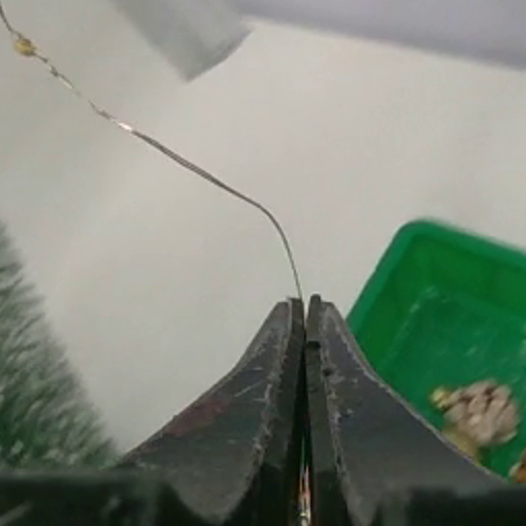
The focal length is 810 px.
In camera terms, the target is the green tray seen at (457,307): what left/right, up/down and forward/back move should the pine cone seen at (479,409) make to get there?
0.0 centimeters to the left, 5.1 centimeters up, 8.0 centimeters forward
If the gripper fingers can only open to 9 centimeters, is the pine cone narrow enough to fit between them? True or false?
true
